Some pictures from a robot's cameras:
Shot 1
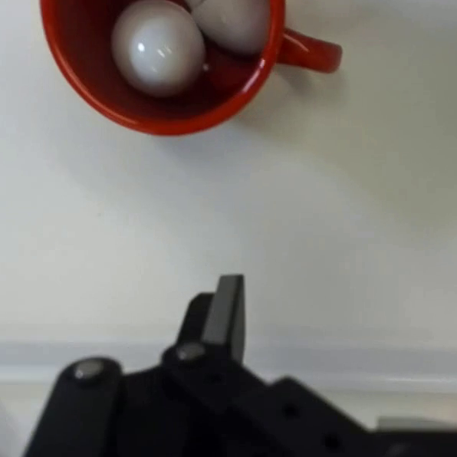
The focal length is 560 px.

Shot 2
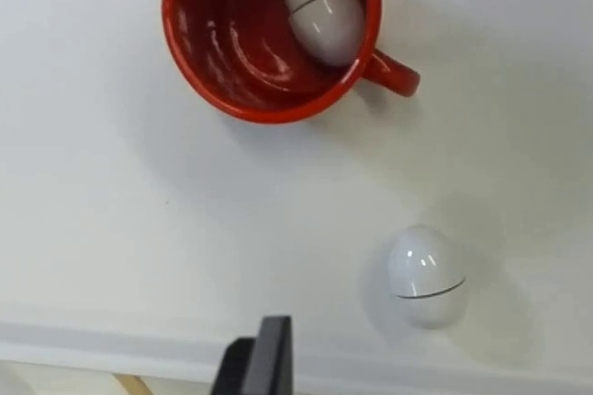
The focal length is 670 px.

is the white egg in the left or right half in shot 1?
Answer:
Left.
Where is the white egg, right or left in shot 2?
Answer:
Right.
